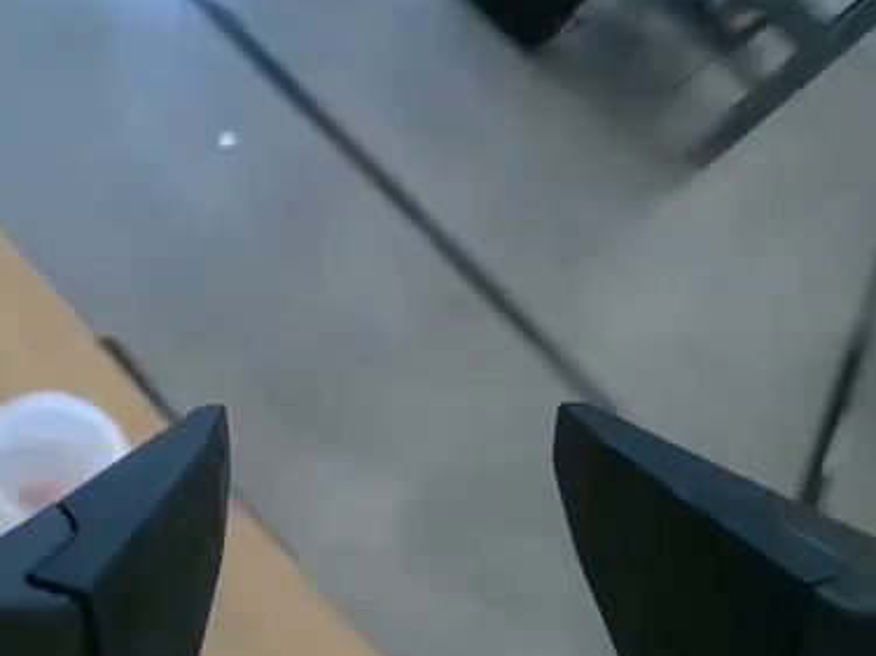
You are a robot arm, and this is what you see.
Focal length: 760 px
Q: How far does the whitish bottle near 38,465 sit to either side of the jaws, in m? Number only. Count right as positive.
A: -0.066
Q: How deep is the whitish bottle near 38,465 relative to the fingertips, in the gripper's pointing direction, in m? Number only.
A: 0.028
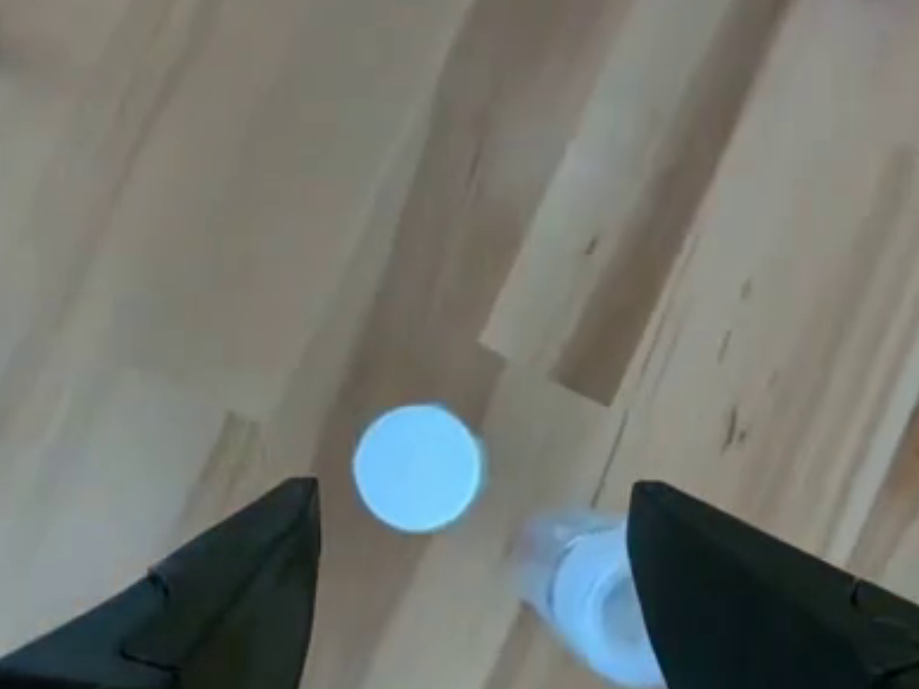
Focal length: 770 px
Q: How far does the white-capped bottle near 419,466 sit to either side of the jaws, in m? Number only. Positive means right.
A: -0.010
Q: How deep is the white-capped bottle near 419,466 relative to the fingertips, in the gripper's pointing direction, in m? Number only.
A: 0.049
